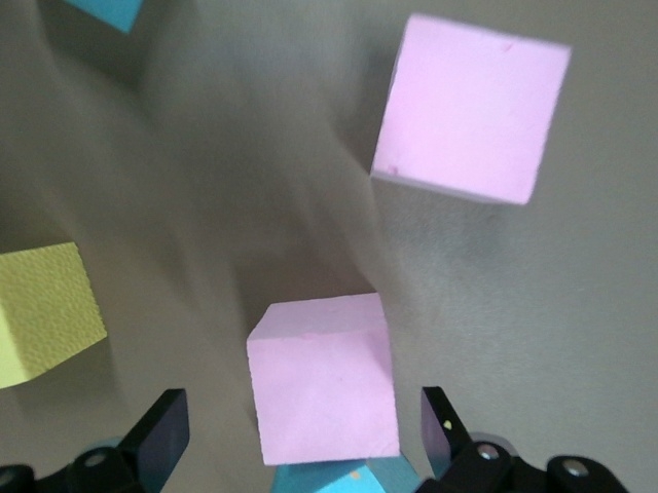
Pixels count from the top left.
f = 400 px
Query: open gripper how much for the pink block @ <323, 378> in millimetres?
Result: about 60 mm
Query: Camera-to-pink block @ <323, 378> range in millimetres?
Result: about 167 mm
